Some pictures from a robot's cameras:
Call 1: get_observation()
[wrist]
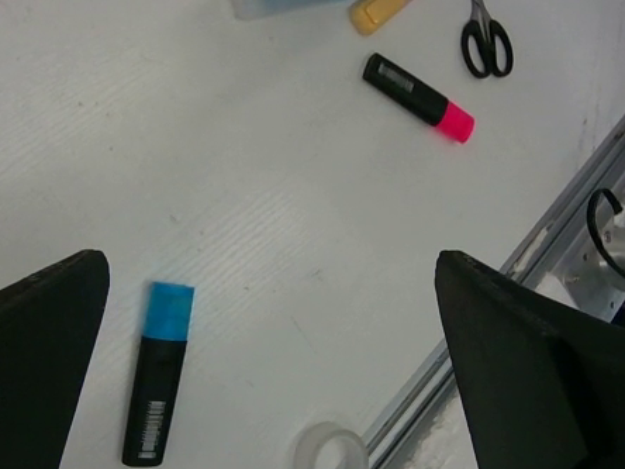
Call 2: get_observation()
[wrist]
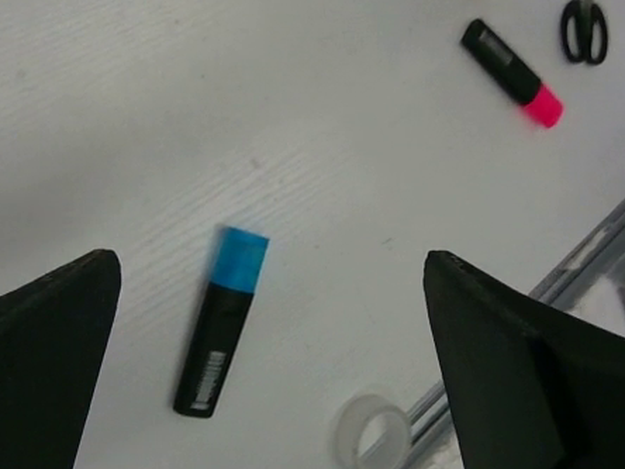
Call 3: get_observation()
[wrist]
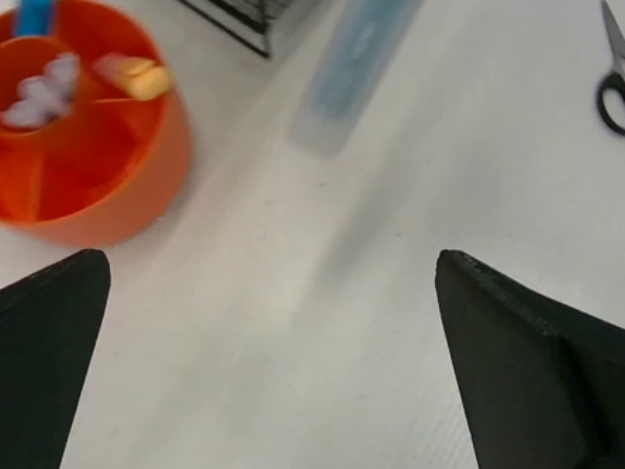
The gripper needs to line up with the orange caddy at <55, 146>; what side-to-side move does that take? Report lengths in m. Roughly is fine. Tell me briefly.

Looks like 0.13 m to the left.

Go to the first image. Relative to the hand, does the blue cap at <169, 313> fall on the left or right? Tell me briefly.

Left, I think.

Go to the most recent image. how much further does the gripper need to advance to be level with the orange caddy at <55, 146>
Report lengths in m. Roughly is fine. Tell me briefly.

0.14 m ahead.

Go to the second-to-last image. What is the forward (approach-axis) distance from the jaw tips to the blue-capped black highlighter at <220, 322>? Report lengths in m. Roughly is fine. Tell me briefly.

About 0.06 m.

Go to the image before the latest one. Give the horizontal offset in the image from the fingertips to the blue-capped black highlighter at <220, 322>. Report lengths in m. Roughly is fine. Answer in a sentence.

It's 0.03 m to the left.

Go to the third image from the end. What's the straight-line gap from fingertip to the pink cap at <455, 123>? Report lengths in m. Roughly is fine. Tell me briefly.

Something like 0.33 m.

